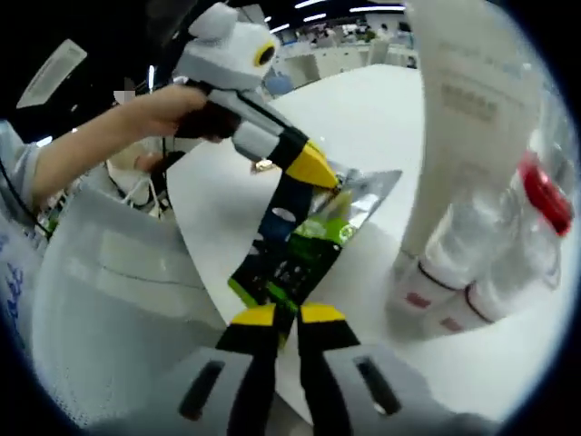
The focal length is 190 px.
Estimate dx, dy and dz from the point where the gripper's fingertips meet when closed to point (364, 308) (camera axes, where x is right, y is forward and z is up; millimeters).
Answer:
(48, 2, -16)

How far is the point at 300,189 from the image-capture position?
17.3cm

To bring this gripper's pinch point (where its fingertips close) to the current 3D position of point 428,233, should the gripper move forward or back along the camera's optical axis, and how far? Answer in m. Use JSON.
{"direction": "back", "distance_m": 0.043}

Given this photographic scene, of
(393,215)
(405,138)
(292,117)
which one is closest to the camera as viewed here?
(393,215)

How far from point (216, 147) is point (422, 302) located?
46.3 centimetres

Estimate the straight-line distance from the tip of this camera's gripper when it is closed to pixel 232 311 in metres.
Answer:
0.077

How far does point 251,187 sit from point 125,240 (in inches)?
7.47

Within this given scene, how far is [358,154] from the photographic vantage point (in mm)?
246

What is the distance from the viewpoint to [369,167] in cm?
22.4

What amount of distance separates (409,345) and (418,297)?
6.5 cm

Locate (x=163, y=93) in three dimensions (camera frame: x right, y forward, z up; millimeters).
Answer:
(-107, 111, 106)

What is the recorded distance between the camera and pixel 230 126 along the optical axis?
0.139 meters

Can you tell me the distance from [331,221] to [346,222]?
0.012 metres

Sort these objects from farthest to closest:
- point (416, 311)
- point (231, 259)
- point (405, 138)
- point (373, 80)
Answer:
point (373, 80)
point (405, 138)
point (231, 259)
point (416, 311)

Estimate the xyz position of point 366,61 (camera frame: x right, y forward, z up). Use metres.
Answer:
(0.951, 1.603, 1.908)

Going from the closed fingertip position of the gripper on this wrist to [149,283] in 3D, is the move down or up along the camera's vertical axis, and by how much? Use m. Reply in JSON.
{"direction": "down", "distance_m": 0.021}

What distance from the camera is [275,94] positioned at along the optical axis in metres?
3.091

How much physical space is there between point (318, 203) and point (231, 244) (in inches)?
4.29

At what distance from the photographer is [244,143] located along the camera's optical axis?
130 mm

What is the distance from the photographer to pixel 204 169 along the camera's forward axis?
35.3 centimetres

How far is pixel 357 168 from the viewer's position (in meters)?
0.229

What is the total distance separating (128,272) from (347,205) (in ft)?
0.764

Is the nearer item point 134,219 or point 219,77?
point 219,77

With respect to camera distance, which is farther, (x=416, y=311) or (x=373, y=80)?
(x=373, y=80)

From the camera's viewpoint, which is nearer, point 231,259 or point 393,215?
point 393,215

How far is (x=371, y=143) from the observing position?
256 millimetres

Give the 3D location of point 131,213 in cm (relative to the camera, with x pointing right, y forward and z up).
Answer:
(-22.4, 20.4, 0.6)
